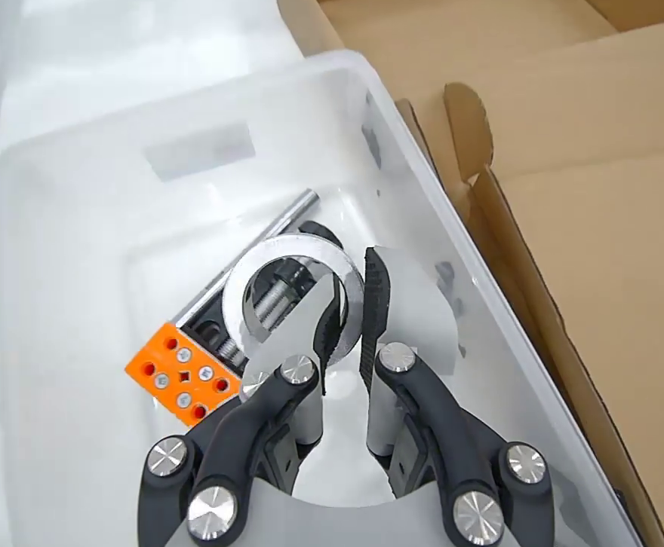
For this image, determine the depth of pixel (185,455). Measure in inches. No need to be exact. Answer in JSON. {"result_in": 3}
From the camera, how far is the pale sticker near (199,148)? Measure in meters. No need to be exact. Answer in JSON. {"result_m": 0.22}
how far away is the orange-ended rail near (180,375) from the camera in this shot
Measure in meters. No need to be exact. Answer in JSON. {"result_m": 0.19}
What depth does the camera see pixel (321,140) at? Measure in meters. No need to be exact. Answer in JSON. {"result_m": 0.25}
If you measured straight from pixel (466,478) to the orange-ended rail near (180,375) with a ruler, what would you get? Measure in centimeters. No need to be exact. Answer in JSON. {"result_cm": 16}
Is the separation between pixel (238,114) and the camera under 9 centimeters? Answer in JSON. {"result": false}
